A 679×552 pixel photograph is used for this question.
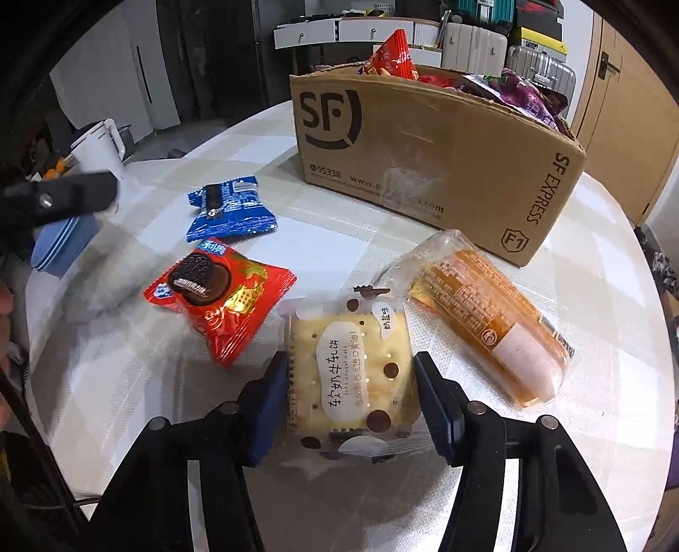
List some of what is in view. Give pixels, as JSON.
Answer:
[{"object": "clear spotted cracker packet", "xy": [349, 373]}, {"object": "white kettle", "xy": [100, 147]}]

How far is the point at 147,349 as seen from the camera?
0.455ft

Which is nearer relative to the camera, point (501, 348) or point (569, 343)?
point (501, 348)

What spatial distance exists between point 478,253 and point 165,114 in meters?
3.512

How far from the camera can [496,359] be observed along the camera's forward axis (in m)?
0.117

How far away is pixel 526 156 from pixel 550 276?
0.361 feet

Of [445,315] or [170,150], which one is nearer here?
[445,315]

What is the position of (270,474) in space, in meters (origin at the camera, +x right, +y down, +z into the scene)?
(-0.041, 0.090, 0.103)

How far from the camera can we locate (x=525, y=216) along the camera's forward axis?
0.140 m

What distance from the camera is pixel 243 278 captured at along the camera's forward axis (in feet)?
0.477

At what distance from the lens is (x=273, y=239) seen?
19.1 centimetres

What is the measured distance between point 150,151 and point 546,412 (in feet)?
10.111

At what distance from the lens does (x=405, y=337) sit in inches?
4.57

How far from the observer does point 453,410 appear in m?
0.075

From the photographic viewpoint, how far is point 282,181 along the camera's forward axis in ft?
0.788

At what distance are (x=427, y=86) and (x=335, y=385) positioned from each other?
17.0 cm

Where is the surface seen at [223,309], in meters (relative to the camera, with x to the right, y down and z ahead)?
(-0.072, 0.009, 0.133)

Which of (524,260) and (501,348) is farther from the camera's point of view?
(524,260)
